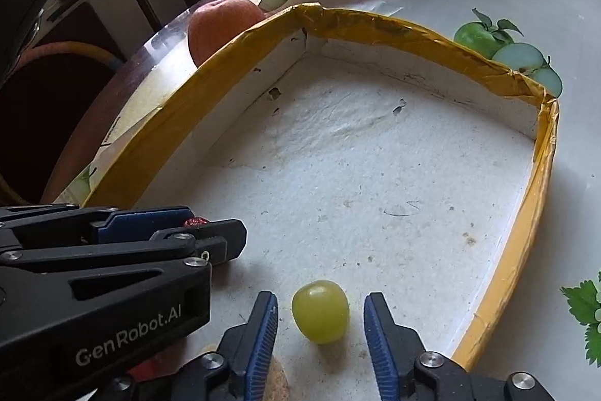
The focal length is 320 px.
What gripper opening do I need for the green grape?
2.3 cm.
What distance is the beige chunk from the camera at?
10.6 cm.
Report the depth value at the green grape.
11.9 cm.
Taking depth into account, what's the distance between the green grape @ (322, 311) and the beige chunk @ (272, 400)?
4.1 cm.
